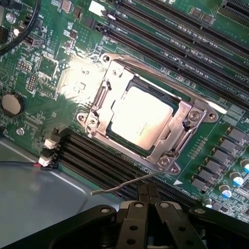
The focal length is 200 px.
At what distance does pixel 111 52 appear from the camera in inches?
6.25

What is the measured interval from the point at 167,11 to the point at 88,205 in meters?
0.17

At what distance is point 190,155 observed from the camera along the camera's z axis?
167mm

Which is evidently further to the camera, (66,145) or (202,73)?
(66,145)

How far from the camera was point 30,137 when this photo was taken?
0.20 m

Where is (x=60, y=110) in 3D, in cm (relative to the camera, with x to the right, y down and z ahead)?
(-5.8, -1.2, 18.6)

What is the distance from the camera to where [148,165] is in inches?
6.98

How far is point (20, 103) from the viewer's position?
19.0 centimetres

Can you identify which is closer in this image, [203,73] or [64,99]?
[203,73]

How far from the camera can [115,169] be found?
7.31 inches

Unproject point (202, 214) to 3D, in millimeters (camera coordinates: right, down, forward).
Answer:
(37, 42, 94)

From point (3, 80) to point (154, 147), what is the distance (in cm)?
15.1

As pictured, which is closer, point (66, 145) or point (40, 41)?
point (40, 41)

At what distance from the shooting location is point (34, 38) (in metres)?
0.16

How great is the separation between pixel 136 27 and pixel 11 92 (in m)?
0.13

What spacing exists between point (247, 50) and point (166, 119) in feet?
0.24

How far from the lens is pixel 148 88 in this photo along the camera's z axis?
0.16 m

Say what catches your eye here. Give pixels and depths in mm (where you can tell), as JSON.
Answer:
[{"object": "thin wire latch lever", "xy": [121, 185]}, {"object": "cpu", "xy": [141, 117], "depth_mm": 160}]
